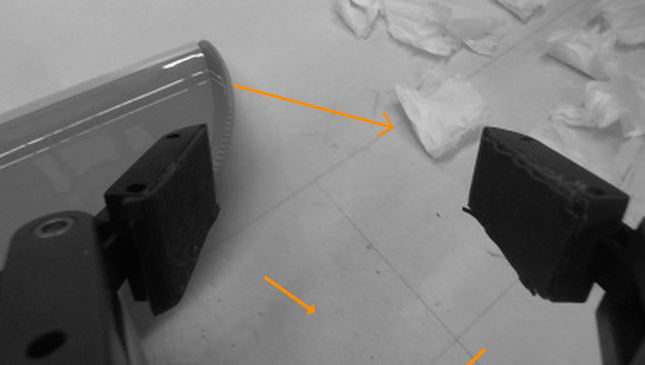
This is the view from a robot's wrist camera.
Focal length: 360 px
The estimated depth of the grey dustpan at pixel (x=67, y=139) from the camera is 19.7 centimeters.
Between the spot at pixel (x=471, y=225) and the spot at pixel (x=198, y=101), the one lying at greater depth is the spot at pixel (x=198, y=101).
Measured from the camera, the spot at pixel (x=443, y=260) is 15.9 centimeters away.
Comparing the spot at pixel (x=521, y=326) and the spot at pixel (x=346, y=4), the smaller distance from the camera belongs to the spot at pixel (x=521, y=326).
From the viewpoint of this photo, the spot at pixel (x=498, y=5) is 24.4 centimeters away.
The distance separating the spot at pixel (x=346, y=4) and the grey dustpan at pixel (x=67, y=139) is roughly 19.1 centimeters.
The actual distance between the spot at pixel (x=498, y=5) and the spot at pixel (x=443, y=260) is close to 18.8 centimeters.
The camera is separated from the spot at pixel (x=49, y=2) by 26.5 centimeters.
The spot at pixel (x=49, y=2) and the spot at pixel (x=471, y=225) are 32.4 centimeters apart.
